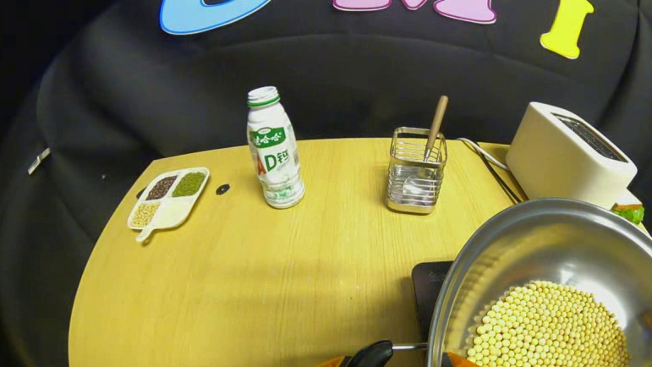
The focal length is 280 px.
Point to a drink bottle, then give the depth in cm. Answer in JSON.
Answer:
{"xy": [272, 150], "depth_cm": 35.3}

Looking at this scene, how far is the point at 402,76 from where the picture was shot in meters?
0.56

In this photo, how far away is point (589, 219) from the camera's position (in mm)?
140

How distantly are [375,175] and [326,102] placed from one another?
0.857ft

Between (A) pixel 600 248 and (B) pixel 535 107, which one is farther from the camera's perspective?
(B) pixel 535 107

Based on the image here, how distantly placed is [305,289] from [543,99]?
2.500 feet

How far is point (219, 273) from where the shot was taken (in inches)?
13.02

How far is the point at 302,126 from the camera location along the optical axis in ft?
2.13

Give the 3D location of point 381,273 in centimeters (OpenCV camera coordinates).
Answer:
(6.5, 12.1, 30.1)

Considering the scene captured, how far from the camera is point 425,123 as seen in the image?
0.62 m

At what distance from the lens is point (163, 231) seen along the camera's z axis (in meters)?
0.41

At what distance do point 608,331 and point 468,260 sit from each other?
191 mm

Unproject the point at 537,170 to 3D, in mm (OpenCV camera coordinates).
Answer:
(334, -43, 344)

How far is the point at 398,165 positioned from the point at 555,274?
236 millimetres

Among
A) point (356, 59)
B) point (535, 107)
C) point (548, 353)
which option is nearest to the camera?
point (548, 353)

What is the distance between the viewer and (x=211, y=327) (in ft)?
0.86

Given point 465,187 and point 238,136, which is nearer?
point 465,187

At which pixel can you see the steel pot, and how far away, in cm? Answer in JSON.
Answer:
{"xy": [572, 264], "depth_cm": 15.5}

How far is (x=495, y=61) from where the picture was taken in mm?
489

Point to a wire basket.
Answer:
(414, 179)
